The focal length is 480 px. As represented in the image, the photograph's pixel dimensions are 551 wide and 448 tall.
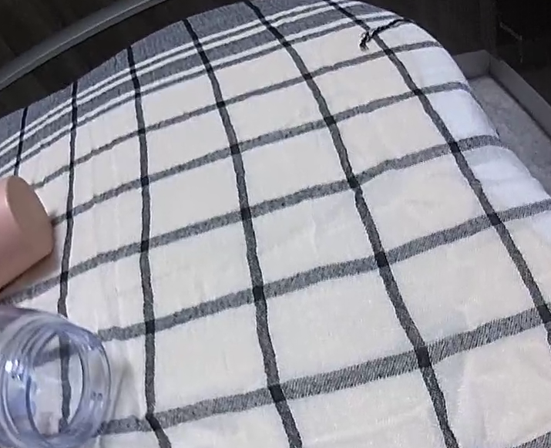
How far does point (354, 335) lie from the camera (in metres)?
0.195

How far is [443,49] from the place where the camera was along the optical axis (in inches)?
12.24

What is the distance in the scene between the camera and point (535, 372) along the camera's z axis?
163 mm

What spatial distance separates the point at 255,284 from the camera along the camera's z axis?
22.4 cm

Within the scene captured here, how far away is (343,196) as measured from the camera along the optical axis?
0.245m

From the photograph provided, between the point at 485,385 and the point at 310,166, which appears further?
the point at 310,166

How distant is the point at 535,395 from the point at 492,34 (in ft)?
3.037

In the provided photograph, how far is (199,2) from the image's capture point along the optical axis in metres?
0.743

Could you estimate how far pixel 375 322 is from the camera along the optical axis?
196 mm

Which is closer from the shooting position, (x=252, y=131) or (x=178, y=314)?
(x=178, y=314)

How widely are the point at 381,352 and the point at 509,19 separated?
87.0 centimetres

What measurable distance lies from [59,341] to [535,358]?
197mm

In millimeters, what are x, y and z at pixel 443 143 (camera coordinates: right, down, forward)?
(92, -48, 250)

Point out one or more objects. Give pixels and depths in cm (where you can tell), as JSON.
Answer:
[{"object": "clear plastic bottle", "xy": [0, 376]}, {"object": "cloth", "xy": [339, 272], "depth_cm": 21.6}]

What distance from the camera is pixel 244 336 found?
209 mm

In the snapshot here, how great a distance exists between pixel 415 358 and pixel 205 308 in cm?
10.1

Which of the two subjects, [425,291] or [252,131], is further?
[252,131]

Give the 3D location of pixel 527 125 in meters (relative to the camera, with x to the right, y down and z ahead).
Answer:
(0.522, -0.233, 0.886)
